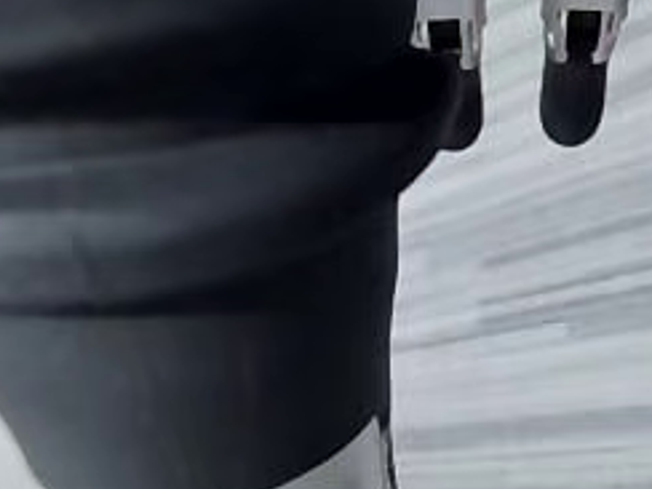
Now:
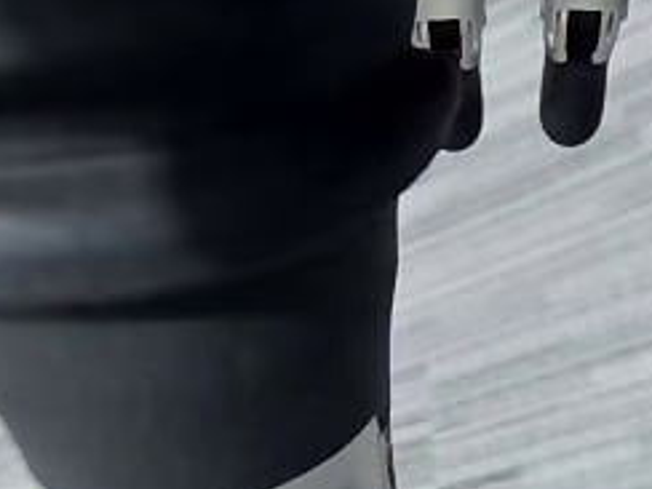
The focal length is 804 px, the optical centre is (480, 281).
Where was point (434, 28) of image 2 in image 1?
on the gripper
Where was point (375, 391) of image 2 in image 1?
on the gripper
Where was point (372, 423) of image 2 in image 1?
on the gripper
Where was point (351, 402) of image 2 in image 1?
on the gripper
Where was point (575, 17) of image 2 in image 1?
on the gripper
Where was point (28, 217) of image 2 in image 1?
on the gripper
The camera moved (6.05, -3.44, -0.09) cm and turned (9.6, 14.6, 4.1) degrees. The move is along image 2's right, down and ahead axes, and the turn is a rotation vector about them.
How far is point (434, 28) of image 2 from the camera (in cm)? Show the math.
Same point in image 1: it moves with the camera, so can't triangulate
Depth ≈ 14.8 cm
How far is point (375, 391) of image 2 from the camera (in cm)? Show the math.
Same point in image 1: it moves with the camera, so can't triangulate
Depth ≈ 7.3 cm
